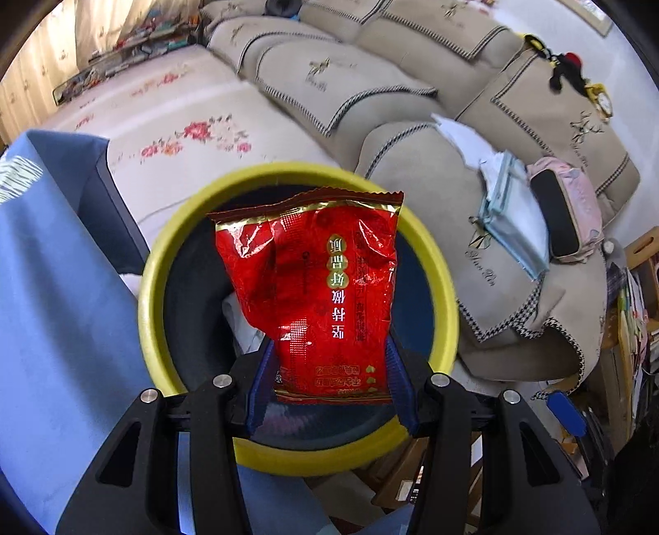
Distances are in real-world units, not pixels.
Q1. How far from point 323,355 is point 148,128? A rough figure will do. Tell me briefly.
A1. The Euclidean distance from point 148,128 to point 323,355 measures 1242 mm.

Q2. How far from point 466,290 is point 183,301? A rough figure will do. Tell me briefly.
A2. The Euclidean distance from point 183,301 to point 466,290 measures 658 mm.

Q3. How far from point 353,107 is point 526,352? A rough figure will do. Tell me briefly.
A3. The Euclidean distance from point 526,352 to point 353,107 measures 928 mm.

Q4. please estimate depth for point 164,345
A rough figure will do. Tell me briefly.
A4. Point 164,345 is at a depth of 133 mm.

